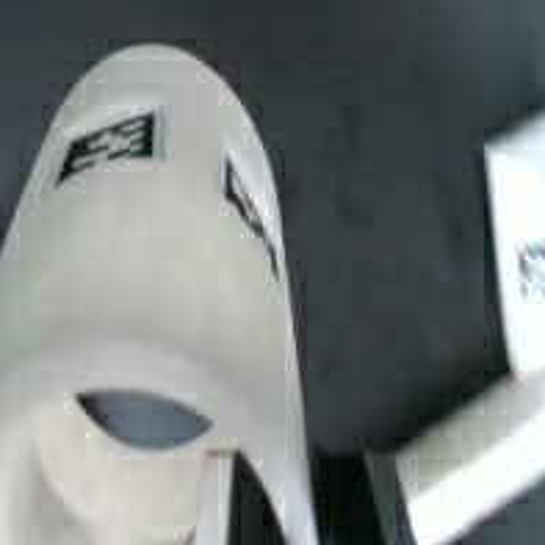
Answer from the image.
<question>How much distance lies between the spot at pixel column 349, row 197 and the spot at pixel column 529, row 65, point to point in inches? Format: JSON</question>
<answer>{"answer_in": 4.1}</answer>
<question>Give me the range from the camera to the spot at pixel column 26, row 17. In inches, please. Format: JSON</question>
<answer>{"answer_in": 8.3}</answer>
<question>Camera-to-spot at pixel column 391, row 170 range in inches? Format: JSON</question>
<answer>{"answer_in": 9.4}</answer>
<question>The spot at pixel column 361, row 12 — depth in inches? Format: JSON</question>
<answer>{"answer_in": 8.8}</answer>
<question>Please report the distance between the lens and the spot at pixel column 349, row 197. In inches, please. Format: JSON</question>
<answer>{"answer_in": 9.5}</answer>
